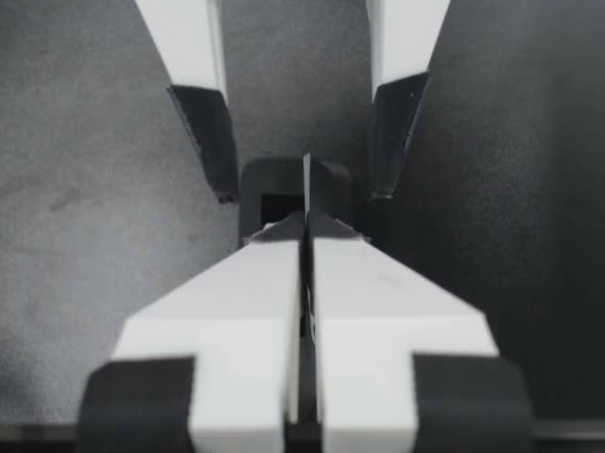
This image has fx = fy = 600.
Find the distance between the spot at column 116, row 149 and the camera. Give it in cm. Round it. Somewhere near 43 centimetres.
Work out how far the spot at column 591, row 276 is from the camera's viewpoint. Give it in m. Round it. Its depth is about 0.35 metres.
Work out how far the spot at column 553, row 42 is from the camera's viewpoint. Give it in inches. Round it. About 16 inches from the camera.
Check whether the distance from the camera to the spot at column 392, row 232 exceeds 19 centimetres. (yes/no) yes
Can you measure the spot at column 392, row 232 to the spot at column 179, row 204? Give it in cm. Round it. The distance is about 15 centimetres.
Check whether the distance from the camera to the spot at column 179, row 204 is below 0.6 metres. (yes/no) yes
